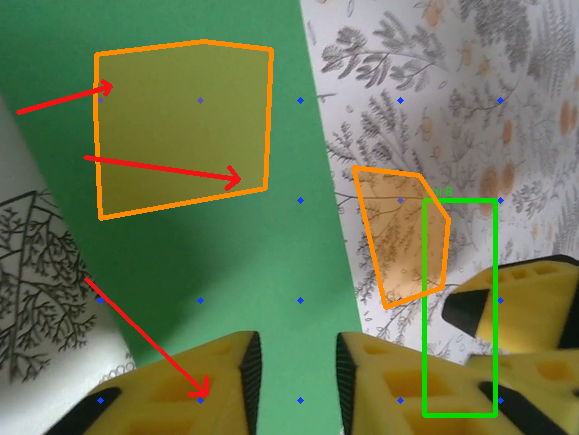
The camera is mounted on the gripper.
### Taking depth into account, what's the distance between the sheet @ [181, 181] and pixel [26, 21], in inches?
2 inches

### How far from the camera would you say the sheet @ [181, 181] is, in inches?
4 inches

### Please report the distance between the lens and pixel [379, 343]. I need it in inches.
3 inches

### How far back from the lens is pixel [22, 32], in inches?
3 inches

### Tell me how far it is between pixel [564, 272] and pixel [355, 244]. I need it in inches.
4 inches

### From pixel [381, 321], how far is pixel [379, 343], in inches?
5 inches

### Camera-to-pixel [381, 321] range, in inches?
8 inches

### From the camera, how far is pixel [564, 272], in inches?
7 inches

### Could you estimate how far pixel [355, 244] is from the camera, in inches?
7 inches

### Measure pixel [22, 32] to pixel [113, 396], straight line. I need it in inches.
3 inches

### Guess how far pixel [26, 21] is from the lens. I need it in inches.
3 inches

